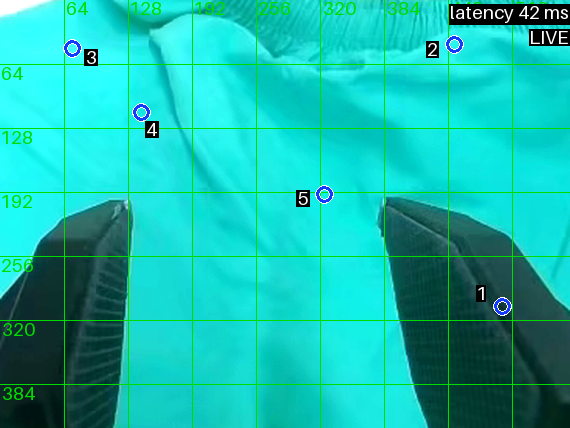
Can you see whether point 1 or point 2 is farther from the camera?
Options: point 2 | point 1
point 2
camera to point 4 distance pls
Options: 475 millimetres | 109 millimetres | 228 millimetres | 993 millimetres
228 millimetres
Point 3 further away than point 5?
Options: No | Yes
Yes
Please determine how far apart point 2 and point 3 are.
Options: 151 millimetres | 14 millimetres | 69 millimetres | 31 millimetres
151 millimetres
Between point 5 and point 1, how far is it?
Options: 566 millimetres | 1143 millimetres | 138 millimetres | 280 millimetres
138 millimetres
